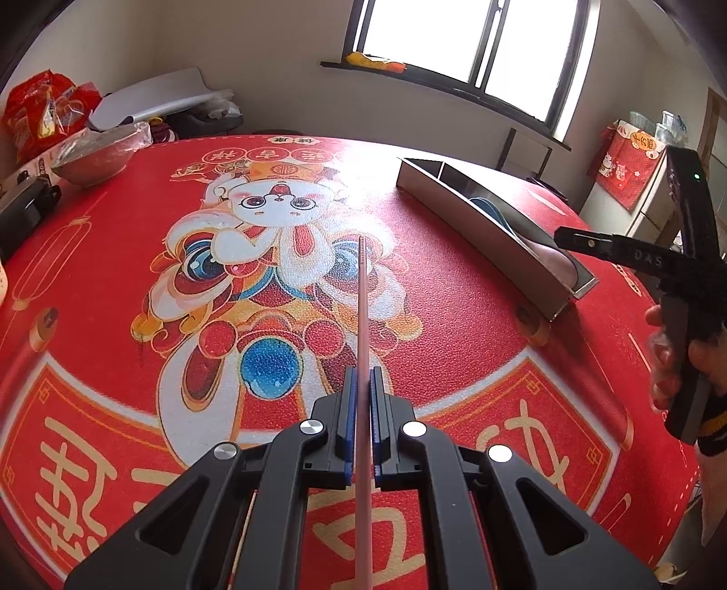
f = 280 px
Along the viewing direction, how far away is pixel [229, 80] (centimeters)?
Pixel [229, 80] sits about 80.5 centimeters away.
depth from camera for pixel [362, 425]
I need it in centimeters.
10.6 centimeters or so.
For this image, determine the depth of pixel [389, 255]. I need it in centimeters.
About 23.9 centimeters from the camera.
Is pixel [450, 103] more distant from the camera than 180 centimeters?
no
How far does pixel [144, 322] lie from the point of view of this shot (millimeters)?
Somewhere near 144 millimeters.
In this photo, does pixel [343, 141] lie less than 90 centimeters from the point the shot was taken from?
yes
